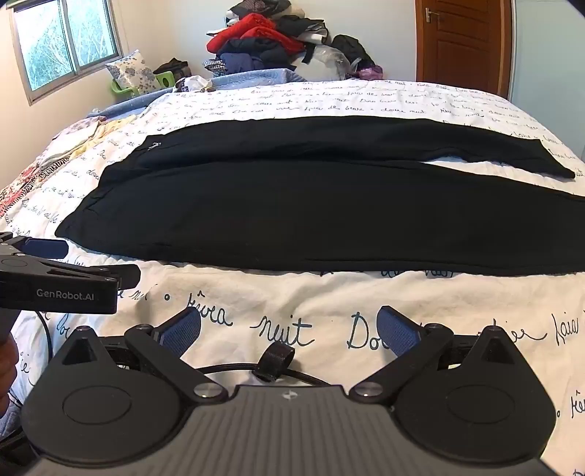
Could you estimate how far the point at (117,55) is from the camera? In inches, please.
Answer:
73.7 in.
Could you estimate how far the point at (287,241) is from the camera? In inches, please.
Answer:
9.2 in.
Could you estimate how far the point at (196,186) is from the camera? In inches, please.
Answer:
12.6 in.
Could you estimate how far the point at (152,222) is from the camera? In inches, please.
Answer:
11.2 in.
Could you estimate how far the point at (136,83) is from the camera? In inches, please.
Answer:
73.5 in.
Could you estimate how far the point at (149,242) is from the camera? In inches, please.
Answer:
10.2 in.
need distance the point at (117,55) to the point at (287,241)
In inches, please.
Answer:
123.0 in.
